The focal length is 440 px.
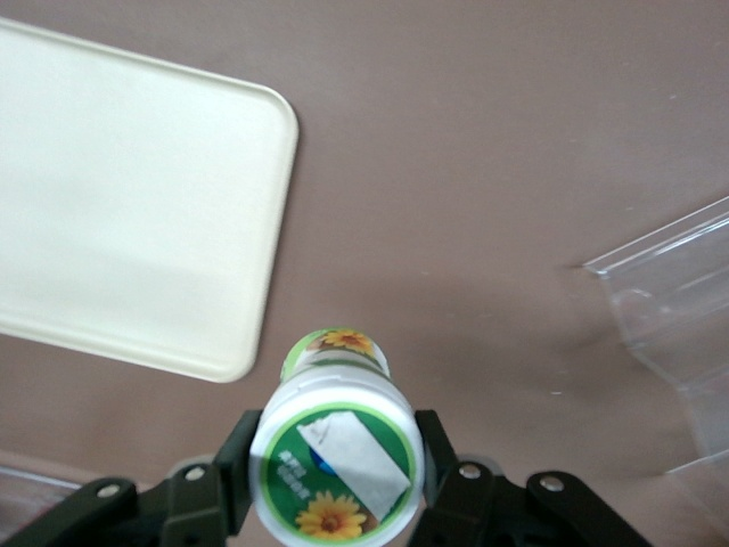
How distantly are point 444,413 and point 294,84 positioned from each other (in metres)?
0.330

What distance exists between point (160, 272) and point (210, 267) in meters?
0.047

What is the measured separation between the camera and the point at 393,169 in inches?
14.93

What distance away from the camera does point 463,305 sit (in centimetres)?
40.5

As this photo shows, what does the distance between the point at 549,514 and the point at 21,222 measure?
472 millimetres

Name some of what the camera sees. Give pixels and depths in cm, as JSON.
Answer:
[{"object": "tray", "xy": [125, 194], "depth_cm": 38.5}, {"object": "gum", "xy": [334, 459], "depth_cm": 13.1}]

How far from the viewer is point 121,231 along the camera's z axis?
392 mm

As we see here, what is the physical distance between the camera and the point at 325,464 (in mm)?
131

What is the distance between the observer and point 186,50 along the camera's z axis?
36.0 centimetres

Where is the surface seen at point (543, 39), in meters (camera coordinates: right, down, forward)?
(0.142, -0.192, 0.355)

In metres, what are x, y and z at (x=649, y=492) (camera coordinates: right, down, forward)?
(0.286, 0.224, 0.444)

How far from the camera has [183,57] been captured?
0.362m

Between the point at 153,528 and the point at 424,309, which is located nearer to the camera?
the point at 153,528

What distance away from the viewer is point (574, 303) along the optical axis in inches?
15.86

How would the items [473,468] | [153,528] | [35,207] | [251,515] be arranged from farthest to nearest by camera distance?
[251,515], [35,207], [473,468], [153,528]

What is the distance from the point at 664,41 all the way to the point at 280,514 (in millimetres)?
436

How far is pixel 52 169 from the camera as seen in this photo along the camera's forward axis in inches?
14.99
